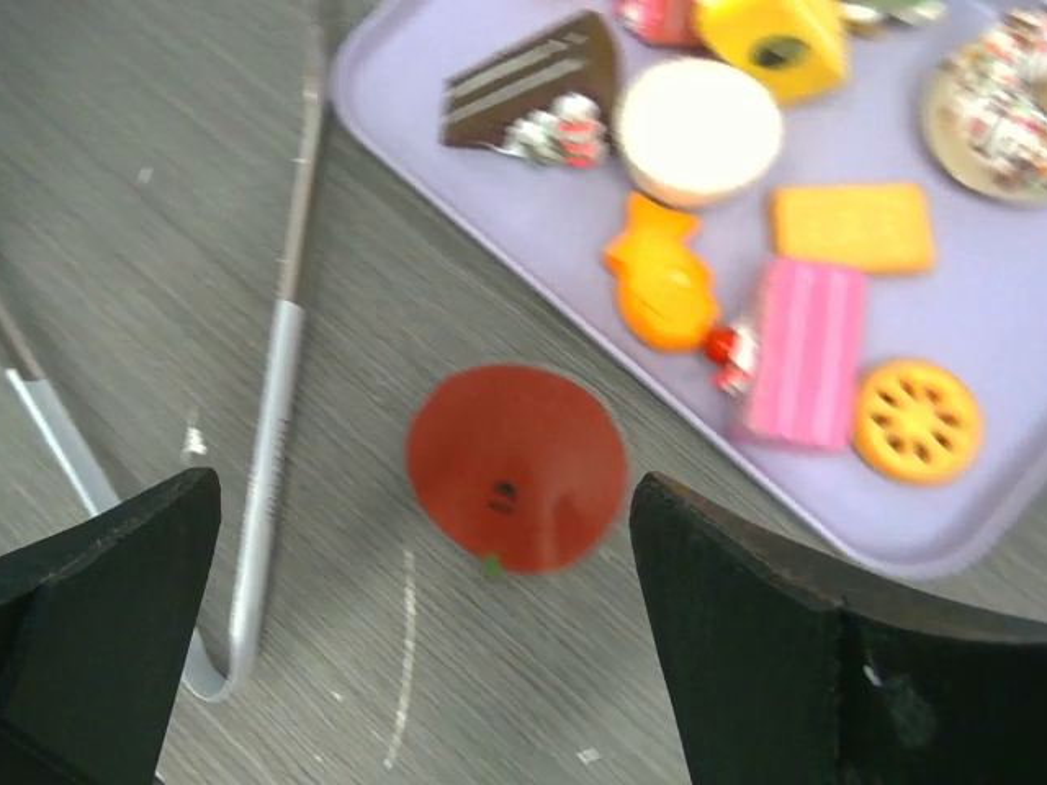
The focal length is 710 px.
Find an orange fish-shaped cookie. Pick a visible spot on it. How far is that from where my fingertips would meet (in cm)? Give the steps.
Where the fingertips would meet: at (418, 487), depth ≈ 14.9 cm
Orange fish-shaped cookie: at (665, 298), depth ≈ 25.9 cm
Ahead = object depth - fingertip depth = 25.9 - 14.9 = 11.0 cm
Right of the fingertips ≈ 8.8 cm
Down from the fingertips ≈ -5.6 cm
Straight-line distance = sqrt(ahead^2 + right^2 + down^2) = sqrt(11.0^2 + 8.8^2 + (-5.6)^2) = 15.2 cm
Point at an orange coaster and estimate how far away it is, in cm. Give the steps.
Position in the image: (516, 448)
Opposite edges: (426, 403), (610, 526)
Span in the image = sqrt((610 - 426)^2 + (526 - 403)^2) = 221 px
Actual span ≈ 8.4 cm
Depth = focal length * actual span / span in the image = 710 * 8.4 / 221 = 27.0 cm
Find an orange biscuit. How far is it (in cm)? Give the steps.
Position in the image: (858, 228)
Opposite edges: (775, 232), (930, 227)
Span in the image = sqrt((930 - 775)^2 + (232 - 227)^2) = 155 px
Actual span ≈ 5.7 cm
Depth = focal length * actual span / span in the image = 710 * 5.7 / 155 = 26.1 cm
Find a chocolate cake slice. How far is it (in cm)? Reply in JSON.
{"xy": [560, 64], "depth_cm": 25.4}
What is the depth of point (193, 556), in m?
0.136
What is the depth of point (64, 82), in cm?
32.0
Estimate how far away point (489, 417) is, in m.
0.276
